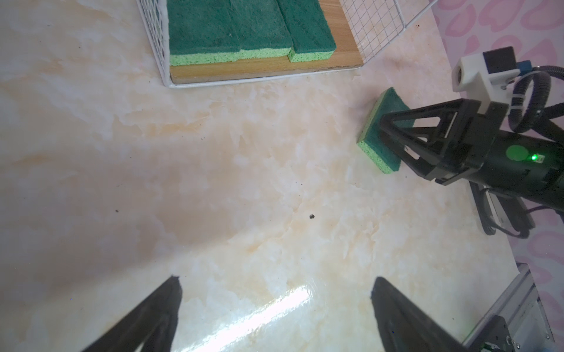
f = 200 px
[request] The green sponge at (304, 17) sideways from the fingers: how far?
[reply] right 4.2 cm
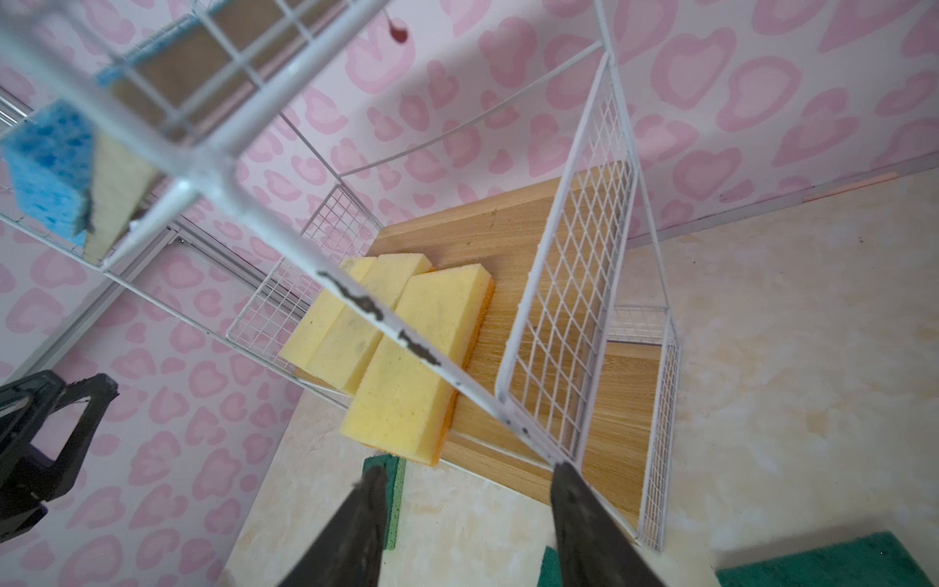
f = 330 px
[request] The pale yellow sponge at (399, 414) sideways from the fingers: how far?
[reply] left 3.6 cm
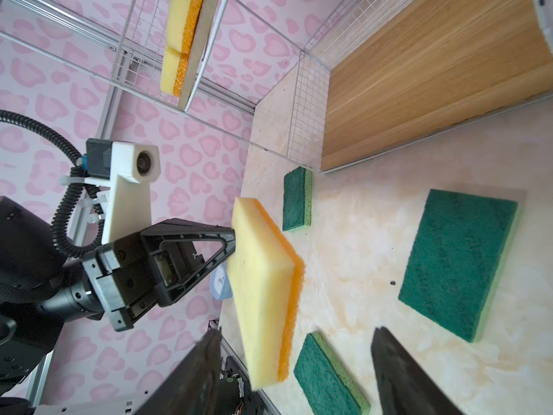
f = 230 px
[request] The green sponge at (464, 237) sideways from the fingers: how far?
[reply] right 15.2 cm
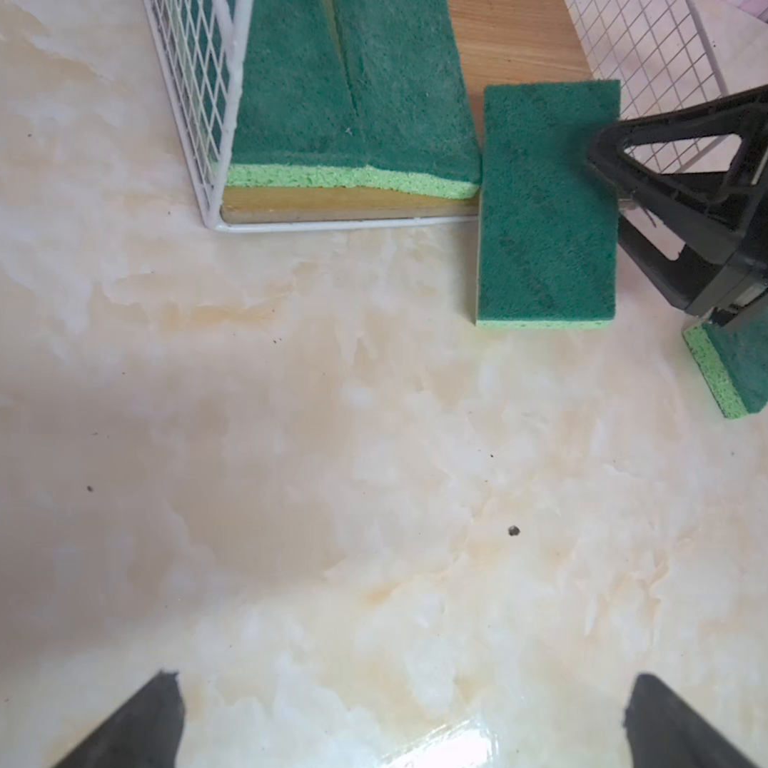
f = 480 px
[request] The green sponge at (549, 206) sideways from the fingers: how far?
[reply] right 8.0 cm
